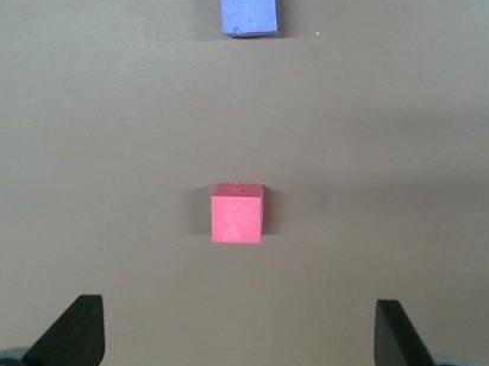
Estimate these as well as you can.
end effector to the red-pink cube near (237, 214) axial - 392 mm
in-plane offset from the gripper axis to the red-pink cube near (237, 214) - Left by 29 mm, down by 49 mm
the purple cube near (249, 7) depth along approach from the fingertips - 368 mm
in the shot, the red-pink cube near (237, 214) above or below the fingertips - Above
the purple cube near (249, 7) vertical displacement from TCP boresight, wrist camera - Up by 191 mm
